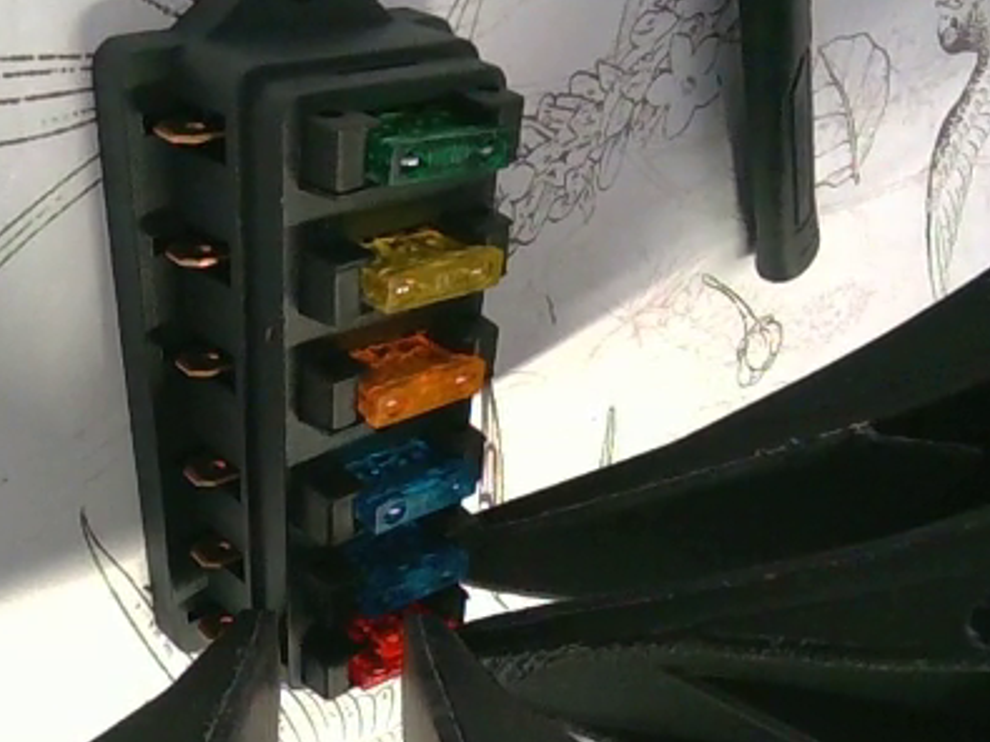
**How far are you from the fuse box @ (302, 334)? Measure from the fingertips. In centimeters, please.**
4.8cm

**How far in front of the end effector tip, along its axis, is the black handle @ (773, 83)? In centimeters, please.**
10.2cm

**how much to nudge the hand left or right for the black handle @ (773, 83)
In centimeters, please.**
Right 8.8cm

